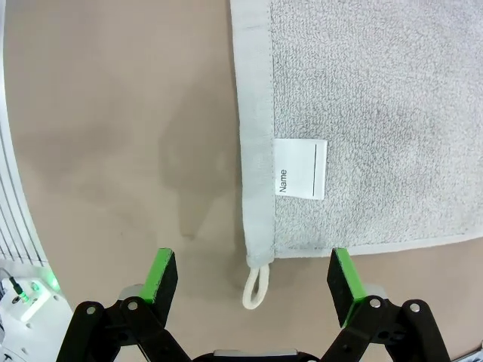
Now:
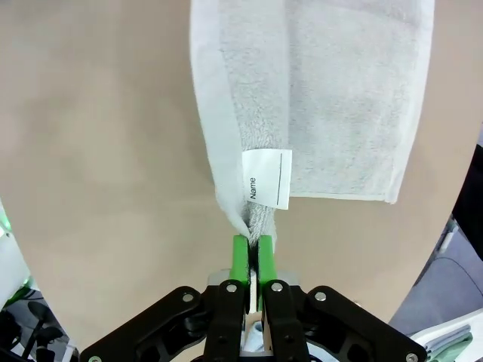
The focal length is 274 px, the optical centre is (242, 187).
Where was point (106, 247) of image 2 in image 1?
[243, 339]
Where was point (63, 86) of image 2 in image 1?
[189, 87]
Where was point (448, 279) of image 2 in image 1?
out of view
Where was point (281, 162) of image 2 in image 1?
moved
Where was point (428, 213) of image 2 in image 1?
out of view
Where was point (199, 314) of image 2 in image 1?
on the gripper
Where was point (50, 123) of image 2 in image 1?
[159, 157]
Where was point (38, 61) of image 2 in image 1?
[130, 41]
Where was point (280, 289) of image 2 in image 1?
on the gripper
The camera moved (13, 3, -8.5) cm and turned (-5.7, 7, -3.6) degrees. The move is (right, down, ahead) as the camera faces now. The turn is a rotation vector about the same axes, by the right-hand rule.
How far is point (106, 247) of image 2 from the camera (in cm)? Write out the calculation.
In image 1: (243, 339)
Lens distortion: too large to triangulate
Depth by eye ≈ 29.2 cm
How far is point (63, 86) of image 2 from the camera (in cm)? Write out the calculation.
In image 1: (189, 87)
Lens distortion: too large to triangulate
Depth by eye ≈ 20.5 cm
